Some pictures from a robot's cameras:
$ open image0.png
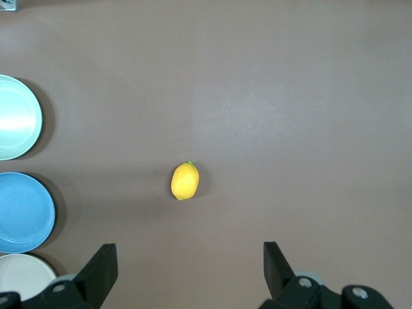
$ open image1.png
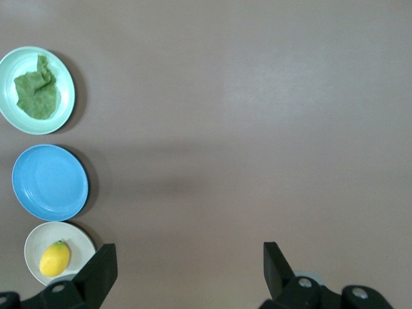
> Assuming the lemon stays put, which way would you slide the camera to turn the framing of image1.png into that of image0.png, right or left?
left
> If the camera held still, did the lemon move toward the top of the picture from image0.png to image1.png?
no
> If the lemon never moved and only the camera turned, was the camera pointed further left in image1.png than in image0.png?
no
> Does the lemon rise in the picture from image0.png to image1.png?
no
